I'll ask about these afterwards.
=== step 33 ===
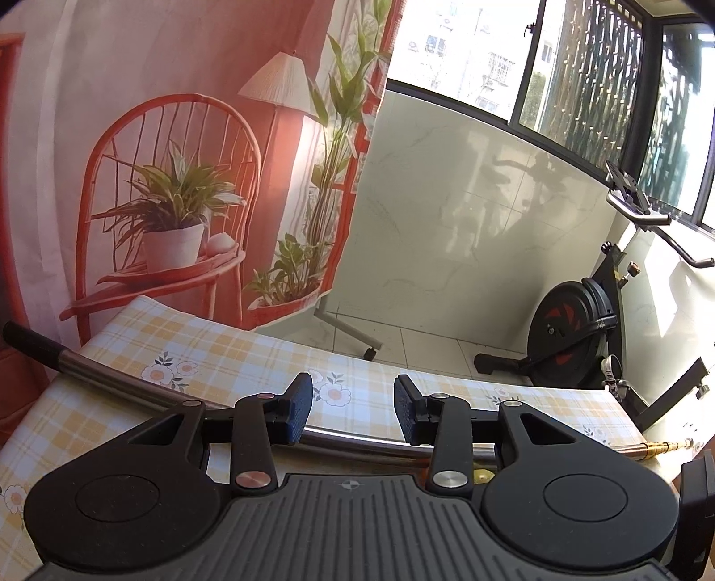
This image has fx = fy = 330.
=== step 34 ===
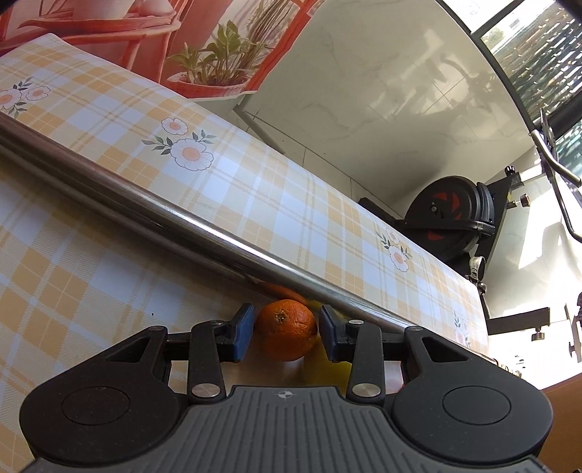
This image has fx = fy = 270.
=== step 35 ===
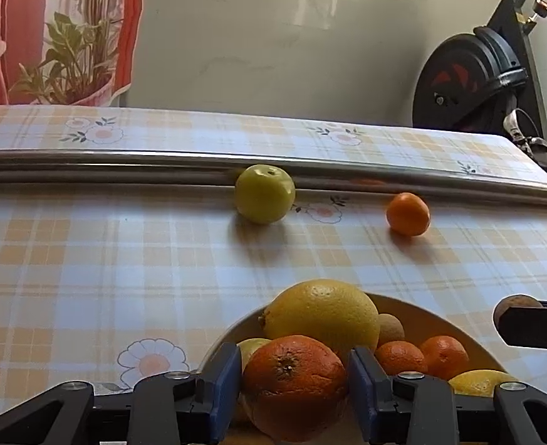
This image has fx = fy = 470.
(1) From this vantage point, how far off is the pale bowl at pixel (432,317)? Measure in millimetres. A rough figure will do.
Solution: 282 mm
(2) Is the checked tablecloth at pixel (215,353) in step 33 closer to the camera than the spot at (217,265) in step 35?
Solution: no
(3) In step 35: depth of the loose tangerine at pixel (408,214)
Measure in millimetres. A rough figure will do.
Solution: 384 mm
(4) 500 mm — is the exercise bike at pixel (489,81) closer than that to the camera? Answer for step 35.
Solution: no
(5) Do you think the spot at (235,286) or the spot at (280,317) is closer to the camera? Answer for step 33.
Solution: the spot at (235,286)
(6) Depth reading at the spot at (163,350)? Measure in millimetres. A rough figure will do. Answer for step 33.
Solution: 372 mm
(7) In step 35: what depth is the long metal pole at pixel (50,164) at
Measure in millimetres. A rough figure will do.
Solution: 345 mm
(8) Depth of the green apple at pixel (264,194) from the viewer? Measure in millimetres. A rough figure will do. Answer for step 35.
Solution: 350 mm
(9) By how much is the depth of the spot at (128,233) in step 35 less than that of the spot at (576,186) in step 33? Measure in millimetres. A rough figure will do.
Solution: 882 mm
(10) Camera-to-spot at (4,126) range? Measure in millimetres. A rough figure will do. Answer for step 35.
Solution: 420 mm
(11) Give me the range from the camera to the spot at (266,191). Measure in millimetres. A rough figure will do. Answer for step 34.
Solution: 247 mm
